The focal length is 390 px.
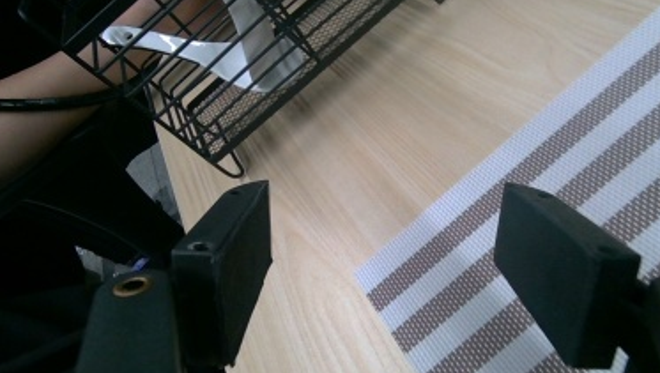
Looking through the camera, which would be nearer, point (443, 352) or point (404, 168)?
point (443, 352)

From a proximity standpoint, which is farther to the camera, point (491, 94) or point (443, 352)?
point (491, 94)

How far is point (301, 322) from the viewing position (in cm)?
20.3

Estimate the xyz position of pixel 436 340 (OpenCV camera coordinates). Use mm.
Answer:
(46, 66, 165)

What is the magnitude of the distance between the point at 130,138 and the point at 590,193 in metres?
1.457

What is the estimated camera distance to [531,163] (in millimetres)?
180

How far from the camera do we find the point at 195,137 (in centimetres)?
28.9

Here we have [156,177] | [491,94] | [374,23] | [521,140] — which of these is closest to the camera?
[521,140]

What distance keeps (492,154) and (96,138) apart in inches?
15.31

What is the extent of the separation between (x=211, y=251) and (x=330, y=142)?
19.3cm

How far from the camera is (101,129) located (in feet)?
1.329

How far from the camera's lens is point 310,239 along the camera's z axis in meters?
0.226

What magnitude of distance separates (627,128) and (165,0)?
36.8 centimetres

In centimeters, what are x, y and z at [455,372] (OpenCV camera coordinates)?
(5.1, 7.6, 15.6)

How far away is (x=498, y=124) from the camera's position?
7.84 inches

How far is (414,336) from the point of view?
17.0 cm

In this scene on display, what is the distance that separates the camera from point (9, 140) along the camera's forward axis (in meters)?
0.362

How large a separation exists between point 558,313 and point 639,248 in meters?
0.101

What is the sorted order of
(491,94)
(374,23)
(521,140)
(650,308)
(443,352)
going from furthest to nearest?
1. (374,23)
2. (491,94)
3. (521,140)
4. (443,352)
5. (650,308)

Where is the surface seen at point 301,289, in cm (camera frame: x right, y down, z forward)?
(-1.5, 5.6, 21.3)

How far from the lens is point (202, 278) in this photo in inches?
2.70

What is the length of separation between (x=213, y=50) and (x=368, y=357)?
8.25 inches

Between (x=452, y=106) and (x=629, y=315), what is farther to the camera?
(x=452, y=106)
